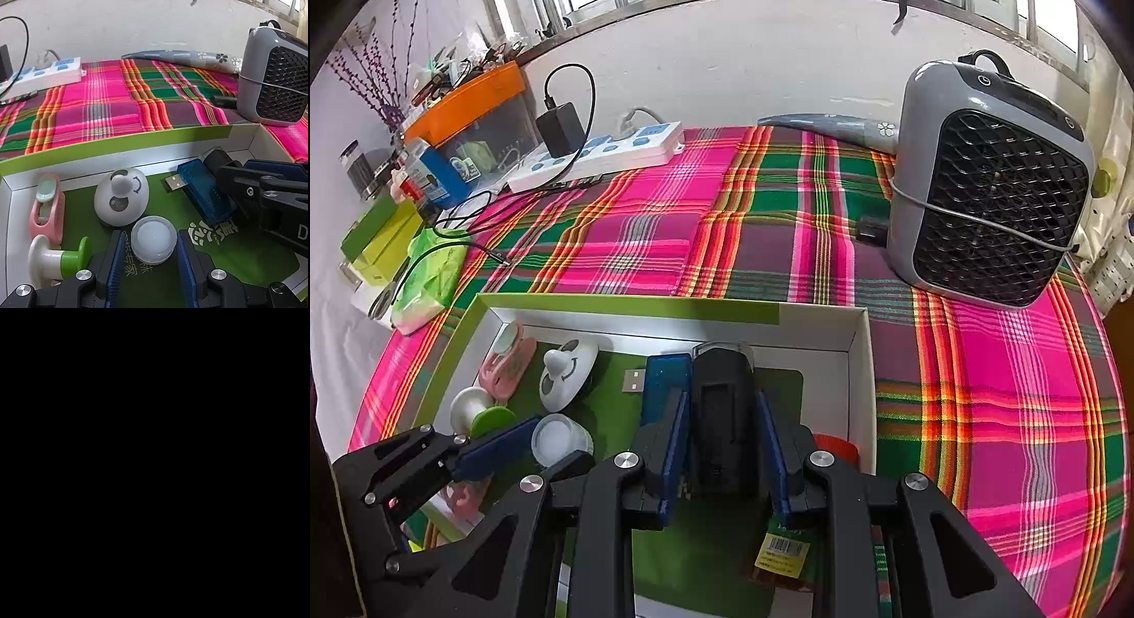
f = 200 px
The estimated depth of the white-and-green knob seen at (60,261) from the camera is eight centimetres.
Taking depth into account, the white panda-faced dome seen at (121,197) and the spot at (265,72) are twenty centimetres apart.
The camera sees the white panda-faced dome seen at (121,197) at a depth of twelve centimetres.
From the lens, the blue USB stick seen at (202,187) is about fourteen centimetres away.
Of the small round translucent jar seen at (154,243) and the spot at (82,283), the one farther from the camera is the small round translucent jar seen at (154,243).
